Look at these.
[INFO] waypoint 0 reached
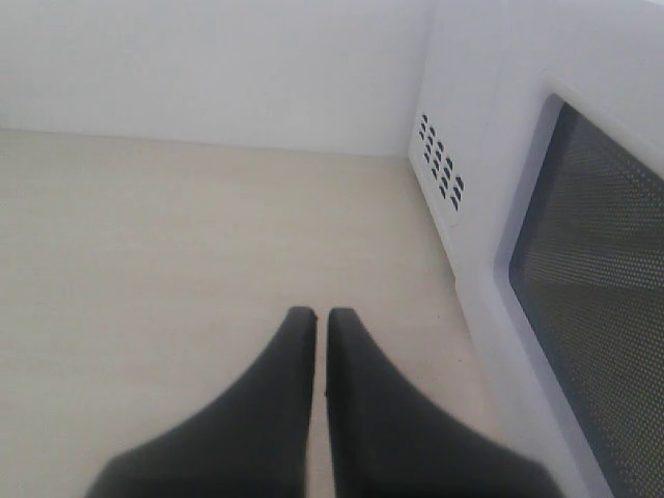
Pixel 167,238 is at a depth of 47.8 centimeters.
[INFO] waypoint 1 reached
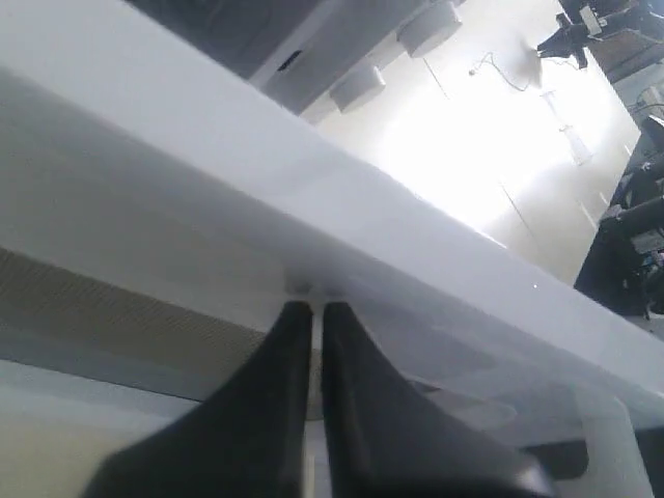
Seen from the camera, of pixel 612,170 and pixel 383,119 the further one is pixel 612,170.
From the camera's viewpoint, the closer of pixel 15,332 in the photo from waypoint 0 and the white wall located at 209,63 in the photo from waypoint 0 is pixel 15,332 in the photo from waypoint 0.
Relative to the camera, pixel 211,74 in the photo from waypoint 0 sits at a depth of 60.6 centimeters.
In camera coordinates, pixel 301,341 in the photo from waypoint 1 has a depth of 9.9 centimeters.
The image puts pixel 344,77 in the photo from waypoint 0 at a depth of 61.1 centimeters.
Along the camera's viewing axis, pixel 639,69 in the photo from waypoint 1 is 159.3 centimeters out.
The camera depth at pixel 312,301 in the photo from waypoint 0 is 41.8 centimeters.
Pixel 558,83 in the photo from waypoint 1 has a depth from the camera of 113.2 centimeters.
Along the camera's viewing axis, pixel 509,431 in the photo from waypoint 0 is 32.6 centimeters out.
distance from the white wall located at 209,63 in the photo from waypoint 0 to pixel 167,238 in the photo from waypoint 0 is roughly 23.6 centimeters
